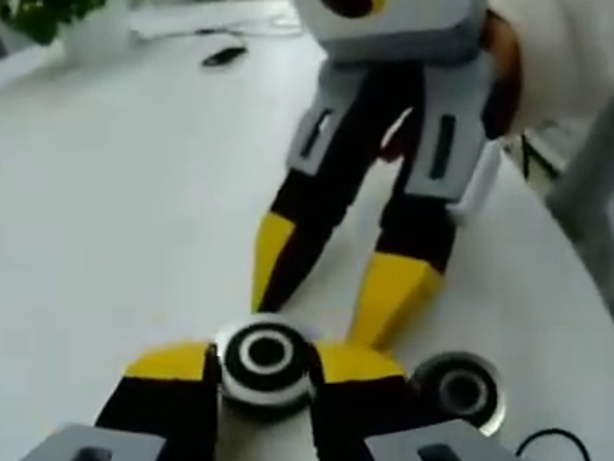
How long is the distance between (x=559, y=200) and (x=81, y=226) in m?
0.347

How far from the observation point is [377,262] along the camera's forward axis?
0.435 ft

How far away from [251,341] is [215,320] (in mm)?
37

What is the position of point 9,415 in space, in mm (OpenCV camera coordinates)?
(-121, 88, 104)

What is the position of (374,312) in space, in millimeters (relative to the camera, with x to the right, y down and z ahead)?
(24, 30, 128)

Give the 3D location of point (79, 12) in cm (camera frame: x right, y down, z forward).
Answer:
(-38.0, -36.0, 44.8)

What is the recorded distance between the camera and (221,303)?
171mm

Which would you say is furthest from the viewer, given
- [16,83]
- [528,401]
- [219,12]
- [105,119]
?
[219,12]

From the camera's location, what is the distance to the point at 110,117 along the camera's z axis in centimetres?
34.0

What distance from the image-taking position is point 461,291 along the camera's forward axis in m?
0.180

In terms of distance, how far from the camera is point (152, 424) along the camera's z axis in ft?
0.217

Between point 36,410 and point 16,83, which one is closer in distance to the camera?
point 36,410

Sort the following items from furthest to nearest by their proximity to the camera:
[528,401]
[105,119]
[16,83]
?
[16,83], [105,119], [528,401]

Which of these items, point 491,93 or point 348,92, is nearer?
point 491,93

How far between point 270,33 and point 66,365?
29.53 inches

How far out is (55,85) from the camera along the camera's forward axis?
45.4 centimetres

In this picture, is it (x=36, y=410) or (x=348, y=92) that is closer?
(x=36, y=410)

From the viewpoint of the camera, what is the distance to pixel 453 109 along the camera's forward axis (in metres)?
0.128

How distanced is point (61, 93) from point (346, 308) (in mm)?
503

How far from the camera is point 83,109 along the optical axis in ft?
1.200

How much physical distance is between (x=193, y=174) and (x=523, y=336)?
0.783 ft

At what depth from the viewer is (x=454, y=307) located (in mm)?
172

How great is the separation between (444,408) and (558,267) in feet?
0.450
